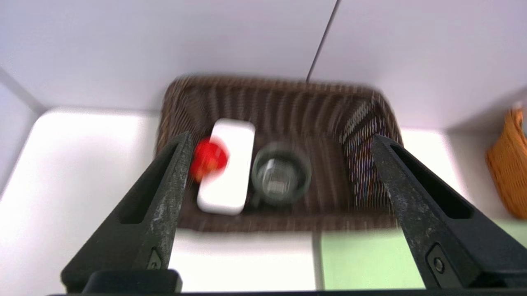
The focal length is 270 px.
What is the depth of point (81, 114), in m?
0.42
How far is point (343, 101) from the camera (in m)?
0.38
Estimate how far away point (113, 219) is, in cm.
7.5
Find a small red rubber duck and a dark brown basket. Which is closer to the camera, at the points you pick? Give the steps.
Small red rubber duck: pixel (211, 156), depth ≈ 32.6 cm
Dark brown basket: pixel (326, 117), depth ≈ 41.1 cm
Comparison: 32.6 < 41.1
Closer to the camera: small red rubber duck
